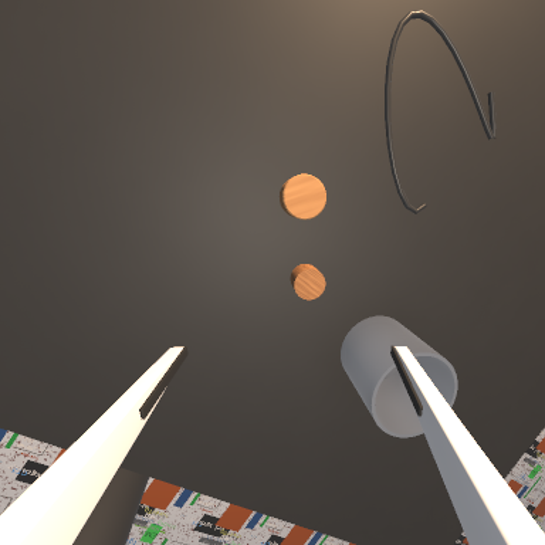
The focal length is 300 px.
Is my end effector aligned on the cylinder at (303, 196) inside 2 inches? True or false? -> False.
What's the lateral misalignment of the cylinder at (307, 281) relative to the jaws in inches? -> 0.3 to the right
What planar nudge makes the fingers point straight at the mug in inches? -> 2.6 to the right and 2.4 down
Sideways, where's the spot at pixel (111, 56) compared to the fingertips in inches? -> 5.1 to the left
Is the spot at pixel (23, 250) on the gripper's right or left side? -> left
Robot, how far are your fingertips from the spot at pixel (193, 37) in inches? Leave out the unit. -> 9.4
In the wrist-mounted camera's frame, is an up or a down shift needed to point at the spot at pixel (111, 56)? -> up
